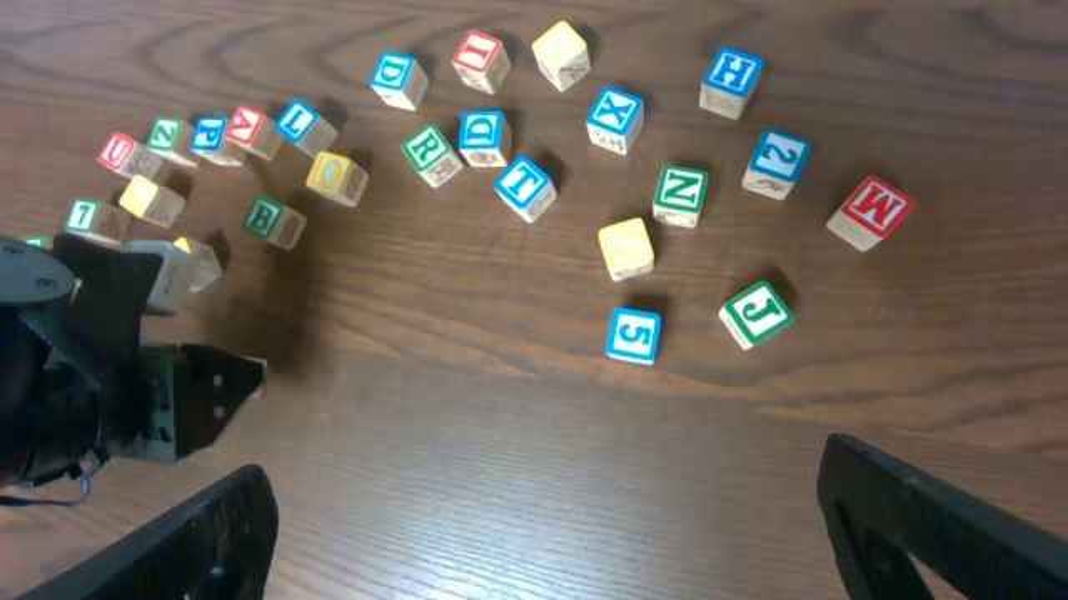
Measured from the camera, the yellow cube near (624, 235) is 352 mm away.
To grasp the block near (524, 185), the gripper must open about 40 mm.
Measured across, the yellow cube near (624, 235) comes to 31 mm.
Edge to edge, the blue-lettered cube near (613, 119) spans 36 mm.
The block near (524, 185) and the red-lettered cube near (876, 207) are 219 mm apart.
